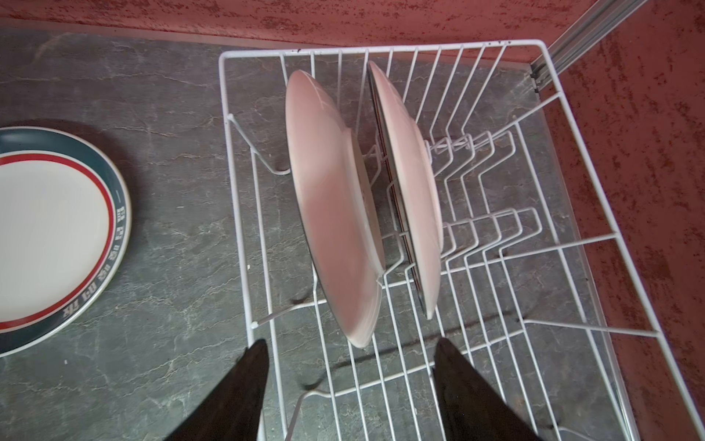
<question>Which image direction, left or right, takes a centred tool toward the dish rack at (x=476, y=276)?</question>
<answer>right</answer>
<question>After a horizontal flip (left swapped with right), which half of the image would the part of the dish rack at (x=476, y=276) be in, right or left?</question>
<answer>left</answer>
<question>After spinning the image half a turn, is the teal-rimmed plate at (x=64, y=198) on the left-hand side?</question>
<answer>no</answer>
